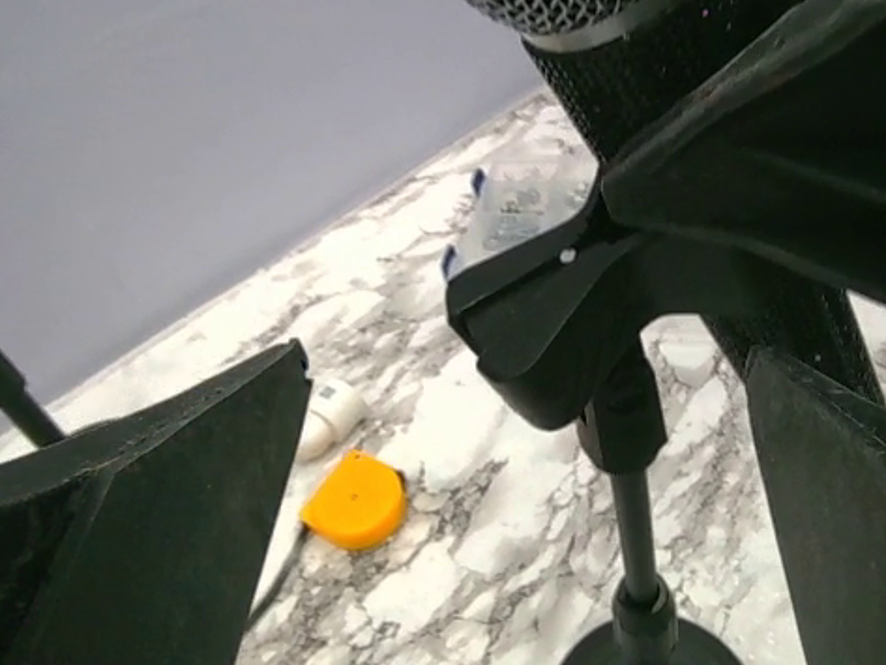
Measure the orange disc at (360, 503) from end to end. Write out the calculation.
Real size ~ 5.6 cm
Endpoints: (331, 542), (388, 468)
Size in the image = sqrt((388 - 331)**2 + (542 - 468)**2) = 93 px
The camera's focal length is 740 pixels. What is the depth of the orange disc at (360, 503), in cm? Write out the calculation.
Distance = focal length * real size / size in the image = 740 * 5.6 / 93 = 44.6 cm
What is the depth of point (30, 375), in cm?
57.0
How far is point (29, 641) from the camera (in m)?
0.07
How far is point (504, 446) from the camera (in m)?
0.51
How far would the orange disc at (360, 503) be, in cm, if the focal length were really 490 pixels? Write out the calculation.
Distance = focal length * real size / size in the image = 490 * 5.6 / 93 = 29.5 cm
